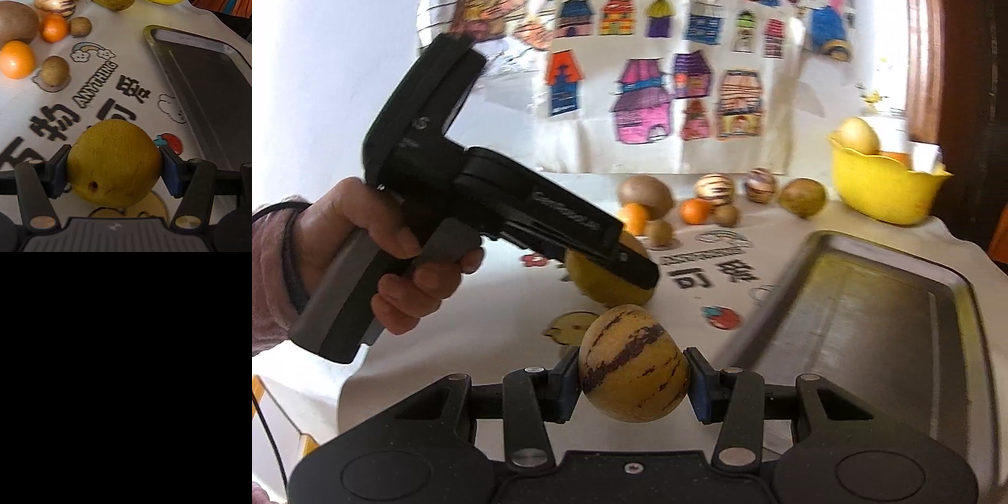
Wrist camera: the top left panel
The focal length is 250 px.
The yellow pear at (x=113, y=160) is approximately 4.6 cm in width.
As for the grey metal tray at (x=230, y=99) and the yellow pear at (x=113, y=160), the farther away is the grey metal tray.
Measured in 3D, the distance from the grey metal tray at (x=230, y=99) to the yellow pear at (x=113, y=160) is 26.4 cm.
